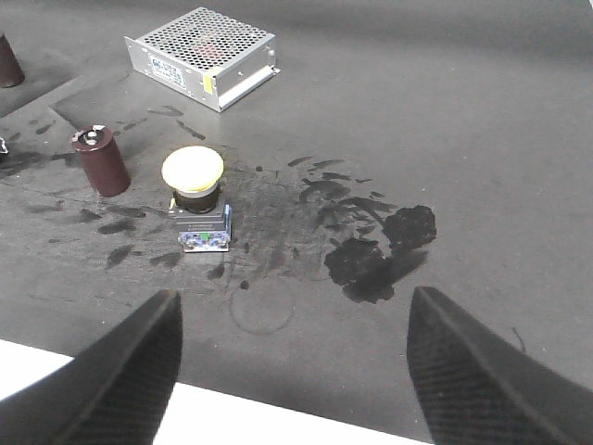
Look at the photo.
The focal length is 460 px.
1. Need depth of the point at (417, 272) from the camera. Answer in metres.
The depth of the point at (417, 272) is 0.330 metres.
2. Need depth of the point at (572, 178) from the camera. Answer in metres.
The depth of the point at (572, 178) is 0.396 metres.
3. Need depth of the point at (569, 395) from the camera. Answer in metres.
The depth of the point at (569, 395) is 0.071 metres.
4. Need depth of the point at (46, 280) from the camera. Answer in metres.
The depth of the point at (46, 280) is 0.323 metres.
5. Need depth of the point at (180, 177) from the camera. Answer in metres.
The depth of the point at (180, 177) is 0.289 metres.
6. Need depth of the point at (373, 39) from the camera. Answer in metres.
The depth of the point at (373, 39) is 0.555 metres.
